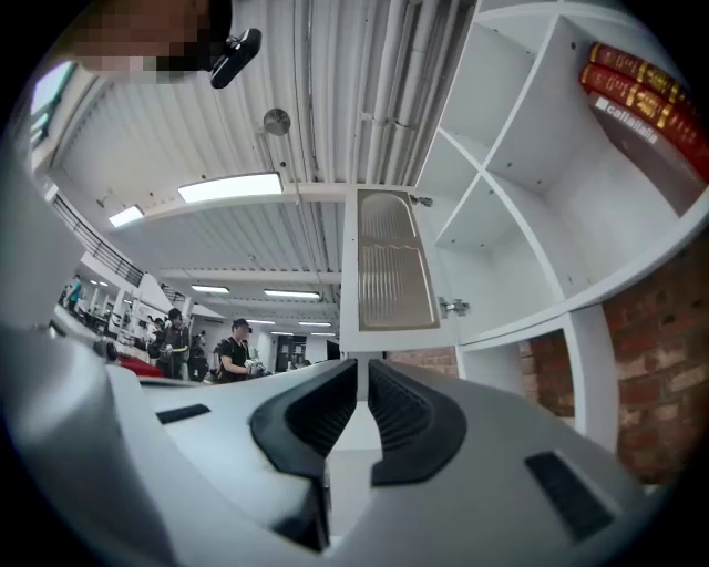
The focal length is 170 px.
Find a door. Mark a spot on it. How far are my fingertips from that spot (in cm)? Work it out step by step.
Where the fingertips would meet: at (348, 355), depth ~ 10.7 cm
Door: at (393, 278), depth ~ 45.6 cm
Ahead = object depth - fingertip depth = 45.6 - 10.7 = 34.9 cm
Right of the fingertips ~ 10.2 cm
Down from the fingertips ~ -5.0 cm
Distance = sqrt(ahead**2 + right**2 + down**2) = sqrt(34.9**2 + 10.2**2 + (-5.0)**2) = 36.7 cm
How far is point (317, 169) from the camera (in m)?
1.543
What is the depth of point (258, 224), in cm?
214.6
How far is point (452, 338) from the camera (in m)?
0.377
